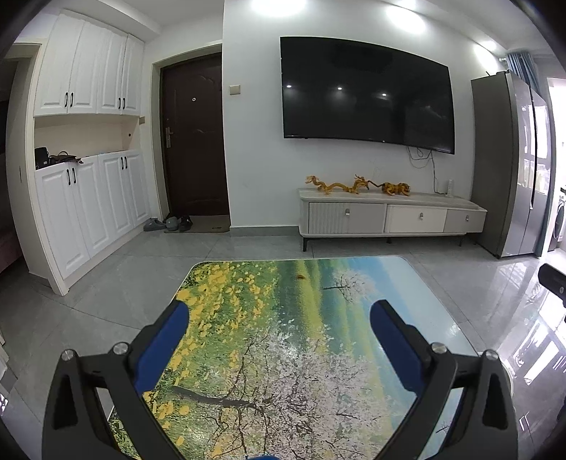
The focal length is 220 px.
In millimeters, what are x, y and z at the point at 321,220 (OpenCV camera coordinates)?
(267, -66, 1526)

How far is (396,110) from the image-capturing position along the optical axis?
1.413 meters

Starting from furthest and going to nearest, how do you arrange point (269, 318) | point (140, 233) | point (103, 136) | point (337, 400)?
point (140, 233), point (103, 136), point (269, 318), point (337, 400)

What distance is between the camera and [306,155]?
1.649 metres

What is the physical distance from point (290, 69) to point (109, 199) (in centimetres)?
191.5

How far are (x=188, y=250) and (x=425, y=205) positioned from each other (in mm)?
1935

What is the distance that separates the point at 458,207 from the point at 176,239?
2.584 metres

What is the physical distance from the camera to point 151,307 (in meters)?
1.034

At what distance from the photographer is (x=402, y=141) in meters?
1.510

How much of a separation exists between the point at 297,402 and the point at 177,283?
1268mm

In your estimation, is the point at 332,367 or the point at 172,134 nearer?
the point at 332,367

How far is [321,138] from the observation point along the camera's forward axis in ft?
5.100

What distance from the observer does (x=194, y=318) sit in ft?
1.222

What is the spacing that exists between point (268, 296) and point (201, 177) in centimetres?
223.3

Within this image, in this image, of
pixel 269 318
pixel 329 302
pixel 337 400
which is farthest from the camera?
pixel 329 302

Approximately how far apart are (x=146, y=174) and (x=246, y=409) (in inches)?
102.13

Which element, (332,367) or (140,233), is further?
(140,233)

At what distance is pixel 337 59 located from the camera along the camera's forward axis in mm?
1287

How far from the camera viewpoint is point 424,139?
148.0 cm

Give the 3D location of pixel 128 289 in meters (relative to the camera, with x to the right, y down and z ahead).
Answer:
(-1.038, 0.388, 1.173)

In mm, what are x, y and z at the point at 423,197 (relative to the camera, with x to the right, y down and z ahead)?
(1178, -280, 1567)

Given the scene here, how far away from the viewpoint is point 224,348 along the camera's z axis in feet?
1.014

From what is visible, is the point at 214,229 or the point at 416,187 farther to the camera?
the point at 214,229
